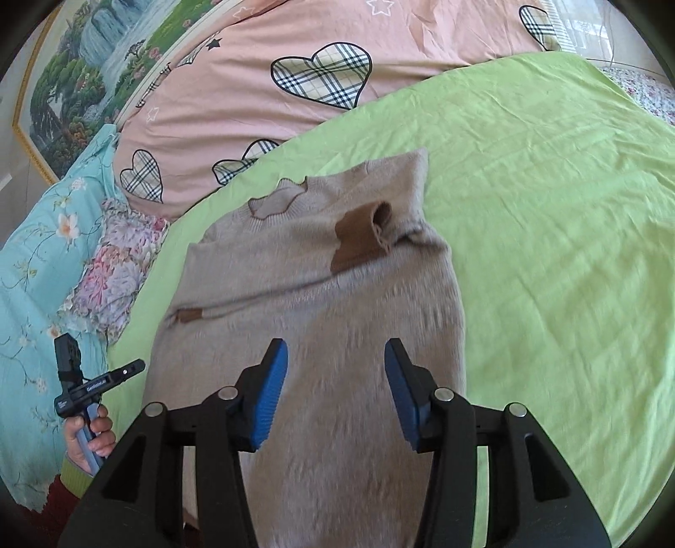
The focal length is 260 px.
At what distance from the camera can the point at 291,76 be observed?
42.0 cm

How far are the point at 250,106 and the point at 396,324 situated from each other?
0.551m

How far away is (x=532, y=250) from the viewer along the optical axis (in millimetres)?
158

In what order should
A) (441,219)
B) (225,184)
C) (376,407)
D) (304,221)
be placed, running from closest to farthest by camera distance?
(376,407) → (441,219) → (304,221) → (225,184)

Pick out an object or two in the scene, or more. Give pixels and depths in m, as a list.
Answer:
- sweater (415, 302): 0.182 m

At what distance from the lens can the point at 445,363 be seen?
0.467ft

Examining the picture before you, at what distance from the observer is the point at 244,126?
49.8 cm

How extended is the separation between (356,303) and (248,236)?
25.0 cm

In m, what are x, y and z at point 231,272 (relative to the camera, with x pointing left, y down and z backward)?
(0.146, -0.011, -0.350)

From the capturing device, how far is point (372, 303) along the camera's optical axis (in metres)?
0.210

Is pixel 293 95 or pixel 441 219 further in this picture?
pixel 293 95

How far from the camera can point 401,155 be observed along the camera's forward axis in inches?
12.02

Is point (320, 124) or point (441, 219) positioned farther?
point (320, 124)

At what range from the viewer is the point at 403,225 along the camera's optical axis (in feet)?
0.700

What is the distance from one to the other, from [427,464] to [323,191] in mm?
375

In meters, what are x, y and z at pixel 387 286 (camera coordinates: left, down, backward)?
(-0.043, 0.005, -0.210)

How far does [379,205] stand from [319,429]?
190mm

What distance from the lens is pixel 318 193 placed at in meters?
0.393
